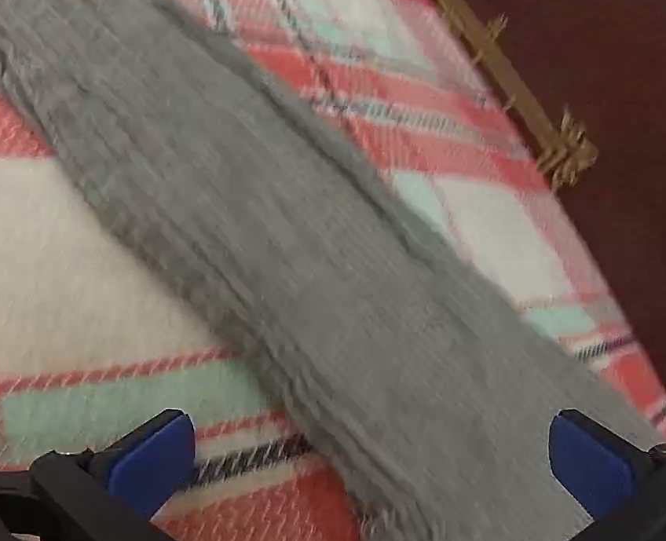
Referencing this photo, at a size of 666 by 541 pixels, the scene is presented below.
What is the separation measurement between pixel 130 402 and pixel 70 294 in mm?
35

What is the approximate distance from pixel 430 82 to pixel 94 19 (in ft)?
0.733

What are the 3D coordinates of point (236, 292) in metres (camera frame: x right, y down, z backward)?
(-0.030, 0.007, -0.185)

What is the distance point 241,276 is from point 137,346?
0.044 metres

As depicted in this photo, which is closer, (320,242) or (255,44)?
(320,242)

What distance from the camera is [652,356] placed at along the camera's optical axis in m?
0.360

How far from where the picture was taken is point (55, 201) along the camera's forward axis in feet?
0.553

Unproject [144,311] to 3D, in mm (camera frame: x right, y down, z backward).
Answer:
(-55, 12, -168)

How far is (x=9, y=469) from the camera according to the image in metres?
0.120

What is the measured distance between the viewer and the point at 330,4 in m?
0.359

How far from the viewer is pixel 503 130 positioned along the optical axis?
15.66 inches

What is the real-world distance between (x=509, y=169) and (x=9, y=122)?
292 millimetres

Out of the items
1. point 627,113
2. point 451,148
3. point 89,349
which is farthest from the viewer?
point 627,113

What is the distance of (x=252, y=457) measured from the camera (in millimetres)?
160

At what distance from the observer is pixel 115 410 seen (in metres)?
0.146

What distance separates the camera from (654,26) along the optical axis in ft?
1.167

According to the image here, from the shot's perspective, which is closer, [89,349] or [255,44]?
[89,349]

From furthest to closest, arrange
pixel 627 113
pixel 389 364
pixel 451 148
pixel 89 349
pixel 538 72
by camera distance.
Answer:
pixel 538 72, pixel 627 113, pixel 451 148, pixel 389 364, pixel 89 349

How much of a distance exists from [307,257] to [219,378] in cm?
6.0

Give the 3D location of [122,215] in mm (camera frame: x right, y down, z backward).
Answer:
(-67, -17, -180)

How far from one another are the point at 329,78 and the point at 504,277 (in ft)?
0.448

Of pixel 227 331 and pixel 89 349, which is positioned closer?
pixel 89 349

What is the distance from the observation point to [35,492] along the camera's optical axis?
0.076m
